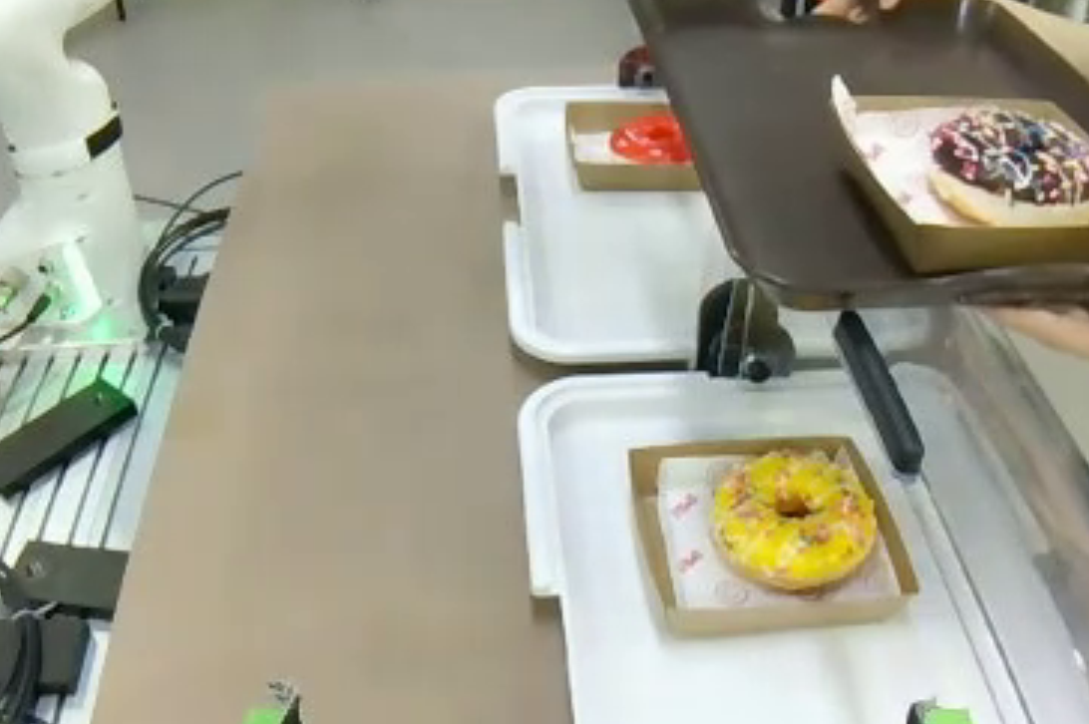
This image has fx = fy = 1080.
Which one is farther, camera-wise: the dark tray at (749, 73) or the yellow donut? the dark tray
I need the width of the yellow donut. 3.7 inches
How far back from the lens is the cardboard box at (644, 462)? 25.3 inches
